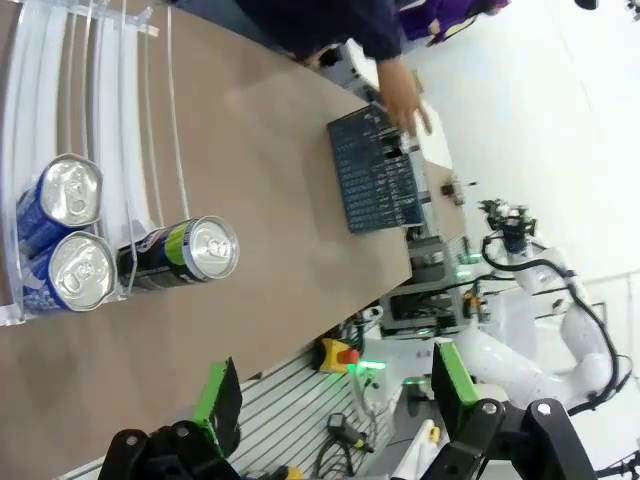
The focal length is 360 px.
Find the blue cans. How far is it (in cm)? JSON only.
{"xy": [63, 231], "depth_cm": 19.5}
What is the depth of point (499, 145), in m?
3.954
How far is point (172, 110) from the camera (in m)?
0.445
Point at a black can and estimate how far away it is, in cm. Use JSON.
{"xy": [185, 249], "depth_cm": 27.4}
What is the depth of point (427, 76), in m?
4.326
